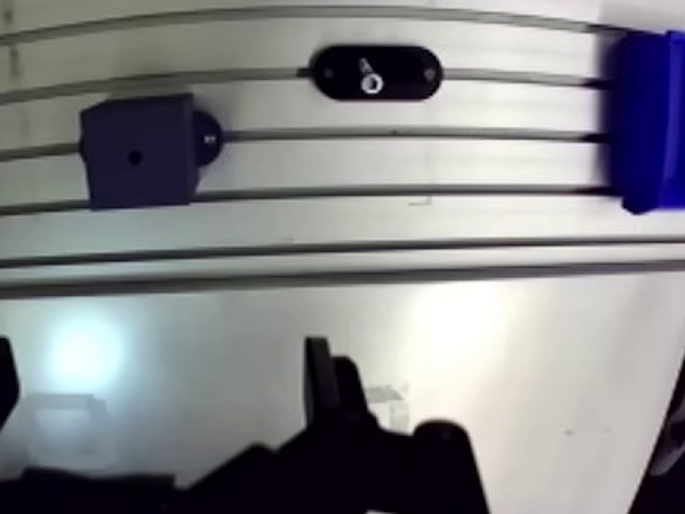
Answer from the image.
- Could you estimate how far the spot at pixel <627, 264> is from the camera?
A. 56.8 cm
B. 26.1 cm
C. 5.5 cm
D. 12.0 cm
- A
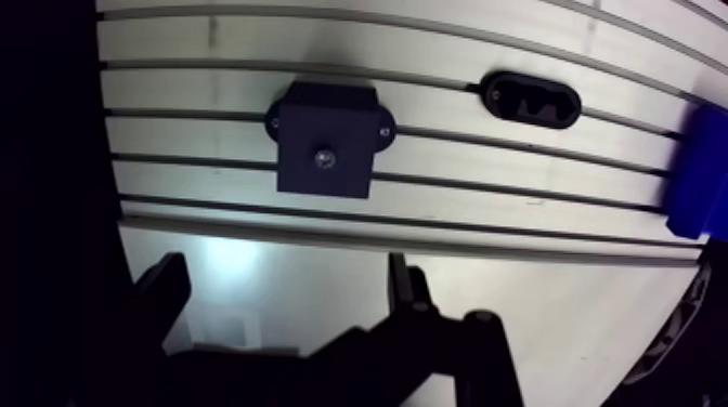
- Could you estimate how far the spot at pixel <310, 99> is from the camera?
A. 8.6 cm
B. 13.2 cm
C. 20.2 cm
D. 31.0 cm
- D
